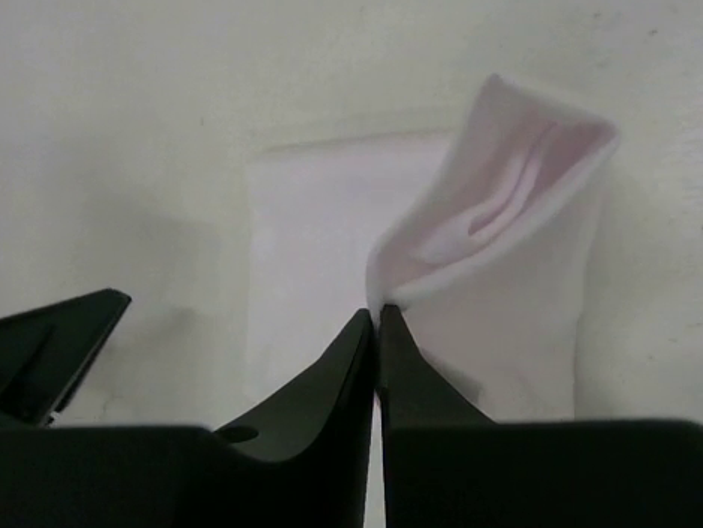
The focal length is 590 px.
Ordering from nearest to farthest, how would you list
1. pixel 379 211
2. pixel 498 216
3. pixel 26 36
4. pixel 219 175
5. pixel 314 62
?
pixel 498 216 < pixel 379 211 < pixel 314 62 < pixel 219 175 < pixel 26 36

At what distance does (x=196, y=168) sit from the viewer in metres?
0.428

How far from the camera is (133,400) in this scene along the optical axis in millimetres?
475

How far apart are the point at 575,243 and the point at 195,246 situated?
0.894ft

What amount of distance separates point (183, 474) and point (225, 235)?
0.385 metres

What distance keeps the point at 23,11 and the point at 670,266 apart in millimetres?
632

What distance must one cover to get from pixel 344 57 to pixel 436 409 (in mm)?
299

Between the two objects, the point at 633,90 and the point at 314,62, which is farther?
the point at 314,62

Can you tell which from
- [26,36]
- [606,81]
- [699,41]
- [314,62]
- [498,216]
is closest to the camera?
[498,216]

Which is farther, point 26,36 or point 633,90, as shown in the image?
point 26,36

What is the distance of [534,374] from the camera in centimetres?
25.3

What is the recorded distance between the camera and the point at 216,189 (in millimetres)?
415

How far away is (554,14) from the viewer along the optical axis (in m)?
0.269

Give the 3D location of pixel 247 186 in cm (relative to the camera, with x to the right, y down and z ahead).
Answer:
(-6.9, -5.2, 39.6)

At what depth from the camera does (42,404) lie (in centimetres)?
31.2

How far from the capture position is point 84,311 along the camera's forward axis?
329mm

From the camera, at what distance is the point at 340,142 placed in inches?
13.68

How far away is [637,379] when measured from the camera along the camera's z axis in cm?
24.8

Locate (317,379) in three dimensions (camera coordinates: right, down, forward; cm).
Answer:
(-0.5, 1.9, 10.0)

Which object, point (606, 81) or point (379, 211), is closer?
point (606, 81)

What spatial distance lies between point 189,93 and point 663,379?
14.20 inches

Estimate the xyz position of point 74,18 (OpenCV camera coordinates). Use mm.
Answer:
(-247, -219, 534)

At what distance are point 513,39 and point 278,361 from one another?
0.767 feet
